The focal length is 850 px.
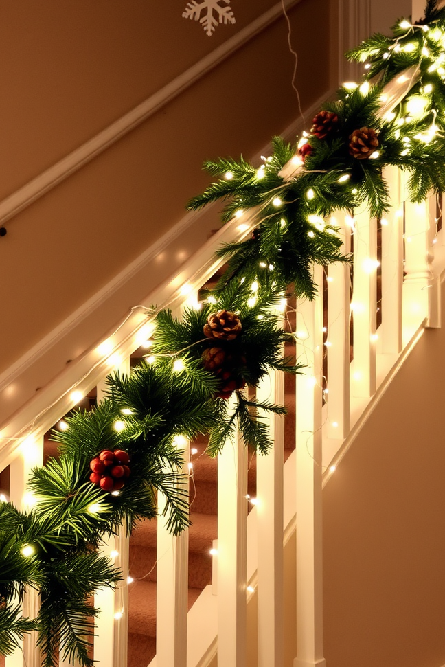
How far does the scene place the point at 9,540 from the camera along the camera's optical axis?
125 centimetres

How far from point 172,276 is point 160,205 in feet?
6.67

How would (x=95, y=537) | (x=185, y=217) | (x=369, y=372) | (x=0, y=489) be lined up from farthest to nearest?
(x=185, y=217) → (x=0, y=489) → (x=369, y=372) → (x=95, y=537)

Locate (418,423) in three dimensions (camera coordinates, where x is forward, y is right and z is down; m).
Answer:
(2.50, 0.57, 0.26)

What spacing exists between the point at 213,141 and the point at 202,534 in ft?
7.14

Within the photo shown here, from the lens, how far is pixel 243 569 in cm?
176

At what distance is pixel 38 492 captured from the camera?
1375 mm

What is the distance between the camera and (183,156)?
3801mm

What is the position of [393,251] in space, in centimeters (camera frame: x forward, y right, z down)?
(245, 49, -23)

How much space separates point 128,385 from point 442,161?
112 centimetres

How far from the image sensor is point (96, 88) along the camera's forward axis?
3.40 m

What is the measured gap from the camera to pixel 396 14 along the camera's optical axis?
4460 mm

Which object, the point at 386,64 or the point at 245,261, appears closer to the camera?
the point at 245,261

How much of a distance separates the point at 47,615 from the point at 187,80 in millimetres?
2908

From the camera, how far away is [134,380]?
59.3 inches

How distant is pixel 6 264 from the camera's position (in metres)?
3.04

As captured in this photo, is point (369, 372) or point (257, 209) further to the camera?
point (369, 372)

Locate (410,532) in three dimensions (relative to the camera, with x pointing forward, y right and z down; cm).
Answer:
(243, 54, 57)

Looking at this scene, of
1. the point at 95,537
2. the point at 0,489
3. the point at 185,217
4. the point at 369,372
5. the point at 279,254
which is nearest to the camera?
the point at 95,537

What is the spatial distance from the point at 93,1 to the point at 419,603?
2531mm

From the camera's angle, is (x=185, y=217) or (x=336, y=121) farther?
(x=185, y=217)

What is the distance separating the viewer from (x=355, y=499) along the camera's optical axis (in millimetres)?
2212

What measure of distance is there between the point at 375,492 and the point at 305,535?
38 cm
